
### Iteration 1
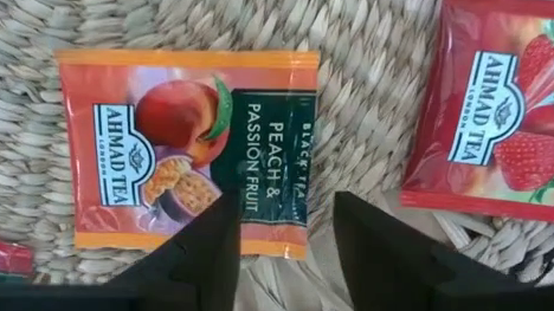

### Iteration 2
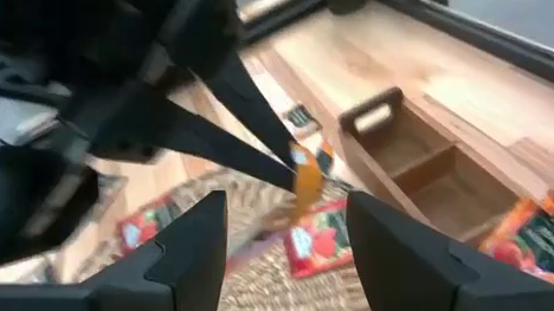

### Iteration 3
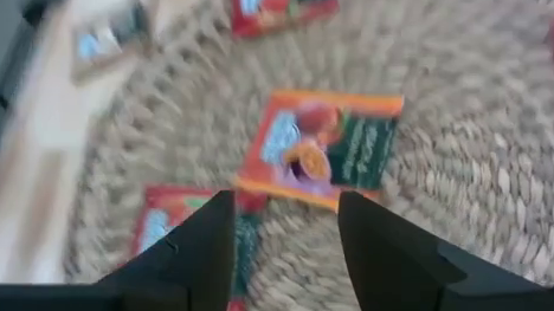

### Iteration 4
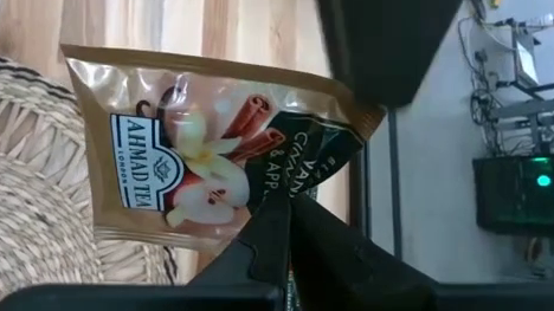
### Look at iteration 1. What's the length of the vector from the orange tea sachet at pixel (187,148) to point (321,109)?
Roughly 4.4 cm

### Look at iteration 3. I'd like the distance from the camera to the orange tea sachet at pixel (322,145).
Roughly 20.1 cm

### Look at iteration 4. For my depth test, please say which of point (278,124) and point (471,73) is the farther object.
Point (471,73)

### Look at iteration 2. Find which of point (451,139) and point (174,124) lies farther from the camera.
Point (451,139)

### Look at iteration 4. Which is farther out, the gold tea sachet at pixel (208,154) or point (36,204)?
Point (36,204)

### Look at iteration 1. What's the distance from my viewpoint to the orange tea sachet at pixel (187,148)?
Roughly 11.9 cm

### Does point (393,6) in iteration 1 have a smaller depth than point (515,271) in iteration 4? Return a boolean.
True

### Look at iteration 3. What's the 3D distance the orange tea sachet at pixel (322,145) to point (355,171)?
Roughly 2.2 cm

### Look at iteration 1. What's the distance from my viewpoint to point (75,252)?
Roughly 13.5 cm

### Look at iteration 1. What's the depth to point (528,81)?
Roughly 11.6 cm

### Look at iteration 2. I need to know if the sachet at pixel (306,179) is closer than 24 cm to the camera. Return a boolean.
True

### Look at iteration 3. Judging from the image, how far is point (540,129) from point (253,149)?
Roughly 13.6 cm

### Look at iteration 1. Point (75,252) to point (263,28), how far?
Roughly 10.2 cm

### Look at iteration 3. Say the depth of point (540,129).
Roughly 17.8 cm

